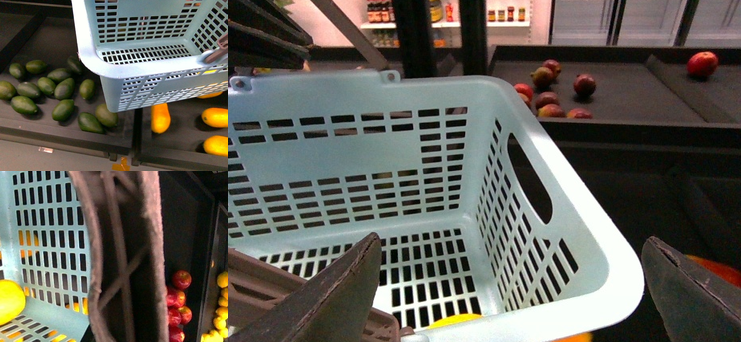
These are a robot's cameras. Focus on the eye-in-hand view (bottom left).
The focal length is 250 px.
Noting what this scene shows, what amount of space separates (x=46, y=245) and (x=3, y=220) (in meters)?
0.07

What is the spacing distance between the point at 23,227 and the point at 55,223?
57 mm

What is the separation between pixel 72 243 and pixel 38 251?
5.8 cm

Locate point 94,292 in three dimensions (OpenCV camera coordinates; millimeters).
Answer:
(-6, 10, 72)

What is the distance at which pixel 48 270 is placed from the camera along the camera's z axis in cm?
31.1

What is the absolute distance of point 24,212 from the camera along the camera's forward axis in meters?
0.32

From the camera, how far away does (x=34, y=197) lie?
301 millimetres

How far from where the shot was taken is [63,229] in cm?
28.6

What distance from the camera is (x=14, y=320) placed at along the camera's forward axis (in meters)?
0.32

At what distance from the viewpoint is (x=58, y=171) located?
10.76 inches

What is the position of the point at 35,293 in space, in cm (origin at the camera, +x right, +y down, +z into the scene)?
(-10.7, 5.0, 33.4)

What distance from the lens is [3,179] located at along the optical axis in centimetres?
31.9

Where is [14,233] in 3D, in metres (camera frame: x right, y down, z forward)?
(-0.134, -0.031, 0.331)

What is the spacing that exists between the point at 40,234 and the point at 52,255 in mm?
29

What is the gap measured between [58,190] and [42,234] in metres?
0.06

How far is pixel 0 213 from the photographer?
319mm

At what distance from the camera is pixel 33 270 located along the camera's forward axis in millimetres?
325

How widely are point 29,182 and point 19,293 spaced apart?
0.14 metres
